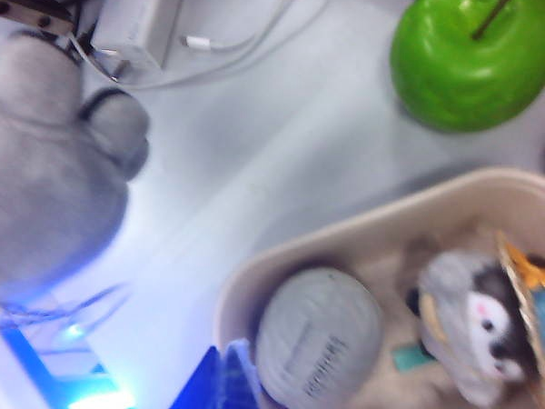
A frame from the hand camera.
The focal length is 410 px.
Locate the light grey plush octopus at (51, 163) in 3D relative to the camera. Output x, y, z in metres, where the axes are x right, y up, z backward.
(-0.050, 0.006, -0.100)
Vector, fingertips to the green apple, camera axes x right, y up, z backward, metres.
(0.104, 0.097, -0.095)
